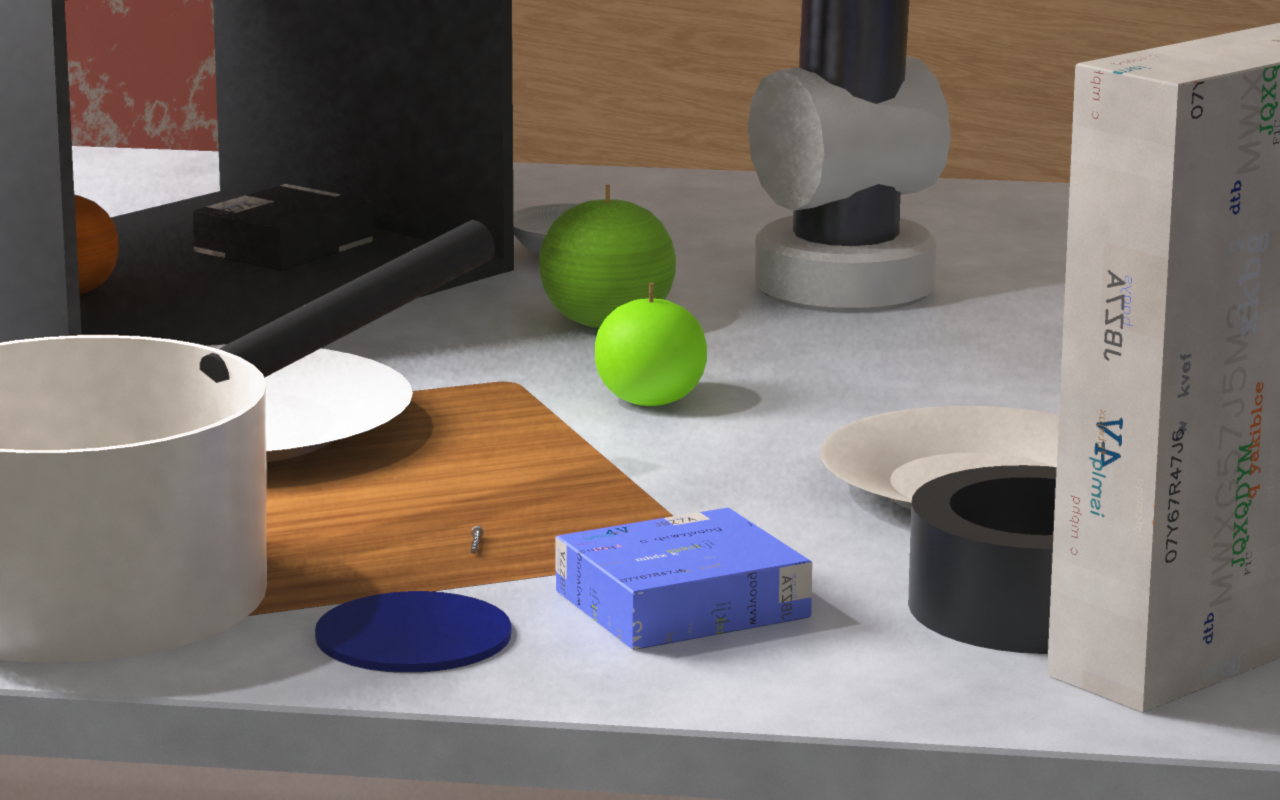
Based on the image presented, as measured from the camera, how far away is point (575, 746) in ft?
4.313

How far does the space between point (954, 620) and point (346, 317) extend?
1.076 feet

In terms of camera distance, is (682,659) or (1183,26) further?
(1183,26)

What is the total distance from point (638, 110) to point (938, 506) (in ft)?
10.932

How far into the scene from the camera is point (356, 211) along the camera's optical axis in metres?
1.977

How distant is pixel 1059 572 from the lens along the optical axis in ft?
4.410

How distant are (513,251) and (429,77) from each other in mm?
118

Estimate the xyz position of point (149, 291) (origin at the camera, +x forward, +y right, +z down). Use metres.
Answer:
(1.888, -0.287, -0.063)

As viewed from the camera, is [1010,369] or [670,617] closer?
[670,617]

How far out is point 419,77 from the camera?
197.1 centimetres

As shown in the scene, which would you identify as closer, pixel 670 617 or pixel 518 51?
pixel 670 617

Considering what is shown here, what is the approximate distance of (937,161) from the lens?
1.893 m

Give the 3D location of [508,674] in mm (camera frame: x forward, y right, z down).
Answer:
(1362, -55, 116)

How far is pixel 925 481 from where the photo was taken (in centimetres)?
158.7

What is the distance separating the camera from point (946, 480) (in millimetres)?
1455

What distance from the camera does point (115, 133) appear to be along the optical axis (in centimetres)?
498.0

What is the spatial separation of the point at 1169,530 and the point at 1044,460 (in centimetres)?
30.9

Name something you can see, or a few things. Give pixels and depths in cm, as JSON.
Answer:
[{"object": "coaster", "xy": [413, 631], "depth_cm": 139.7}]
